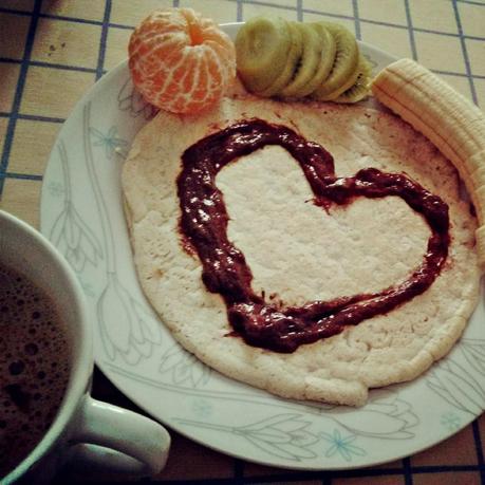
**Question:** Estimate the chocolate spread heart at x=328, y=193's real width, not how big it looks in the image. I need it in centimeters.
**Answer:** 13.7

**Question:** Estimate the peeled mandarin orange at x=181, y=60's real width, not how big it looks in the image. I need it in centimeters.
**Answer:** 5.6

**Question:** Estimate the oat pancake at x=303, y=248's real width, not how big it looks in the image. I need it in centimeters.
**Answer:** 19.0

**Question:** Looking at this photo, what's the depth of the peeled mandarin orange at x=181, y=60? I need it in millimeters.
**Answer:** 471

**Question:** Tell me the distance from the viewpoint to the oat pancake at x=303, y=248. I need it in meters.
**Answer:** 0.468

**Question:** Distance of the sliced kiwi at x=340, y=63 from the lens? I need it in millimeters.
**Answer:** 507

